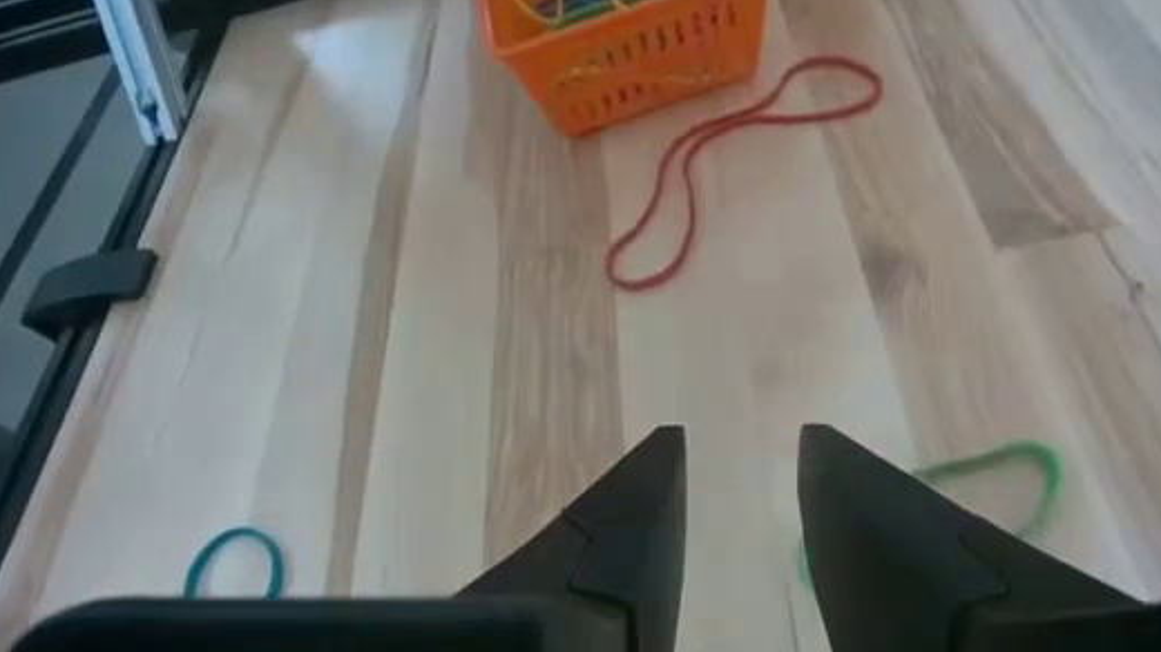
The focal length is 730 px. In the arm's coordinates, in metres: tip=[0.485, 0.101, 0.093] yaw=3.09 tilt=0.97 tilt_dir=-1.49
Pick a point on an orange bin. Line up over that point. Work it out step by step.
Orange bin: at (606, 68)
Where the gripper would land: (794, 615)
Gap right in the picture: about -0.054 m
Gap up in the picture: about 0.204 m
Picture right, in the arm's axes = (cos(yaw), sin(yaw)) = (cos(3.09), sin(3.09)) = (-0.999, 0.052)
Picture up, in the arm's axes = (-sin(yaw), cos(yaw)) = (-0.052, -0.999)
Move = gap right * picture right + gap up * picture up = -0.054 * (-0.999, 0.052) + 0.204 * (-0.052, -0.999) = (0.043, -0.207) m
Goal = tip + move = (0.485, 0.101) + (0.043, -0.207) = (0.528, -0.106) m
Length of the move = sqrt(0.043^2 + (-0.207)^2) = 0.211 m
Lined up before the move (within 0.02 m)? 0.211 >= 0.02, so no
